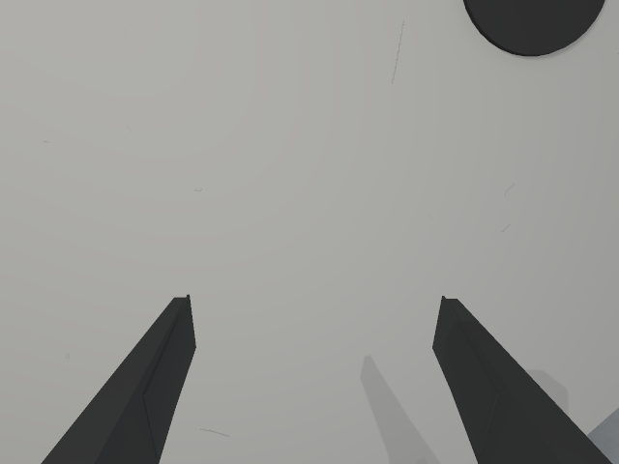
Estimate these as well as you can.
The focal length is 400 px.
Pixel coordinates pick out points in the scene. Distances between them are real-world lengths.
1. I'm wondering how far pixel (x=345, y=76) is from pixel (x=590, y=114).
17.4 cm
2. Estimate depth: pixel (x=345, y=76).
26.1 cm
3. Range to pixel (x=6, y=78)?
24.2 cm
